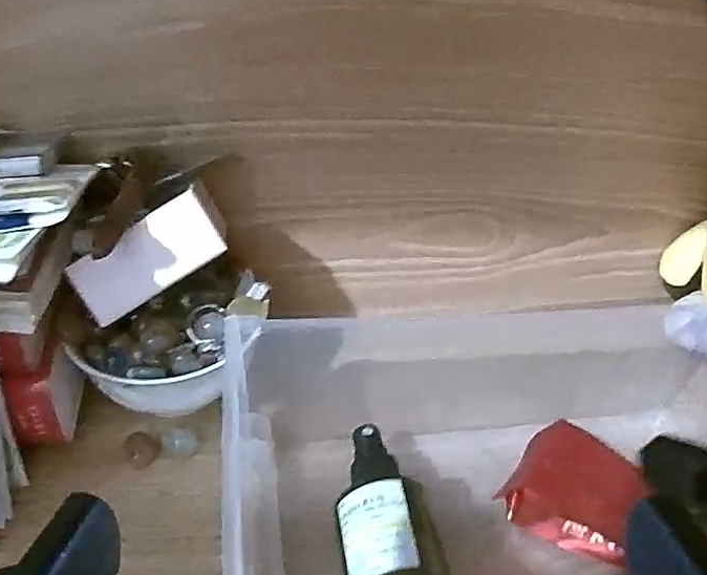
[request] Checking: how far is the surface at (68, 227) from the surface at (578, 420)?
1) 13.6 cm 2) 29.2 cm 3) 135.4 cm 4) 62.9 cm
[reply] 2
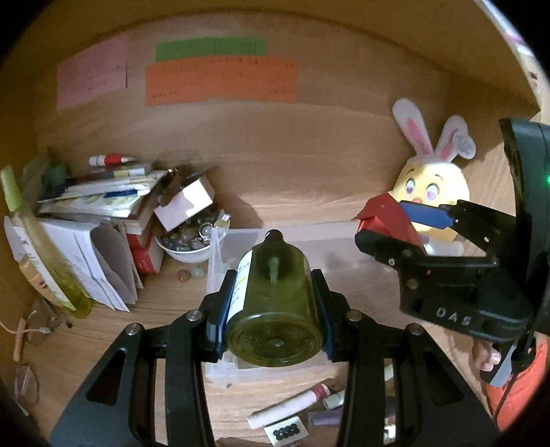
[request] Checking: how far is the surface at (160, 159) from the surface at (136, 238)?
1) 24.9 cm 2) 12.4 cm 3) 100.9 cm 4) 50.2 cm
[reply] 2
